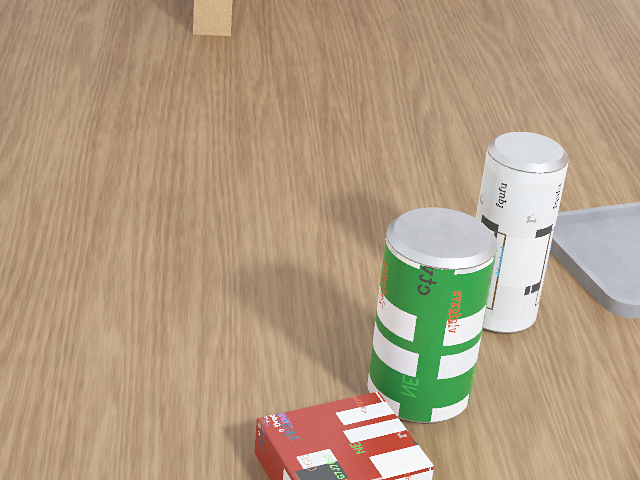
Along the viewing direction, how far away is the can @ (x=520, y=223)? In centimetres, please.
82.4 centimeters.
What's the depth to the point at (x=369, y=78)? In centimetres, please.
122.5 centimeters.
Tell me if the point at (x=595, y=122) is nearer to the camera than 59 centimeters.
No.
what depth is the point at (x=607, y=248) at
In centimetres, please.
98.0 centimeters.
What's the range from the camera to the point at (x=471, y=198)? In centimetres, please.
103.7 centimeters.
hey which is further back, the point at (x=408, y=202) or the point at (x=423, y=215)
The point at (x=408, y=202).
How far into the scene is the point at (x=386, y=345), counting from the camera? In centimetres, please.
76.6 centimeters.
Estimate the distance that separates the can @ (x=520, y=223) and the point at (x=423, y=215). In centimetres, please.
9.2 centimeters.
